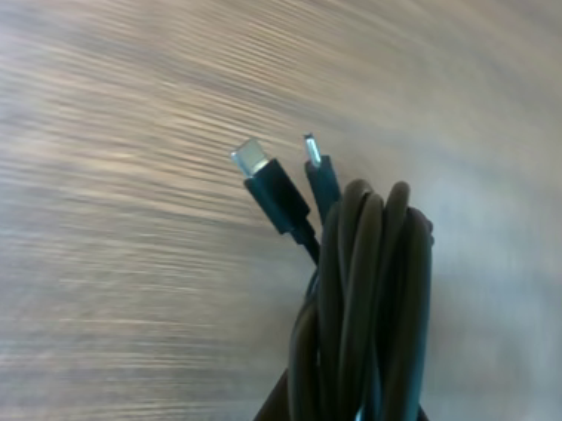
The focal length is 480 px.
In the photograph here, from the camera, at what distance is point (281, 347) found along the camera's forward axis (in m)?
0.23

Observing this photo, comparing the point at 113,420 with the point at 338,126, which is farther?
the point at 338,126

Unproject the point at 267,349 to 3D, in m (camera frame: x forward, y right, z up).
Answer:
(0.225, -0.006, -0.064)

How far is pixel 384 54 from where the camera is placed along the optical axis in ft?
0.77

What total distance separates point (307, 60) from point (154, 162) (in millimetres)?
82

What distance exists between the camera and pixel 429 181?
0.25m

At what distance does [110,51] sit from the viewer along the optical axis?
7.42 inches

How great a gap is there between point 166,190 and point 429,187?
5.39 inches

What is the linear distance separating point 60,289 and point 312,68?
0.452 ft

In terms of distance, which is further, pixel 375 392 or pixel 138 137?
pixel 138 137

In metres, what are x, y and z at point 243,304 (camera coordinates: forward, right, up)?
(0.218, -0.016, -0.042)

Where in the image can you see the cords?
(368, 297)

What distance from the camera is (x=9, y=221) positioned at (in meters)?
0.18

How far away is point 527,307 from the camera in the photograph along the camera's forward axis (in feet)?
0.97

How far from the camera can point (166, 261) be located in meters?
0.20

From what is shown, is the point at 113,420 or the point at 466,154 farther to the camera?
the point at 466,154

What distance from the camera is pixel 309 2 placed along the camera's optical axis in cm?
21.8

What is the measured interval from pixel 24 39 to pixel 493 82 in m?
0.23
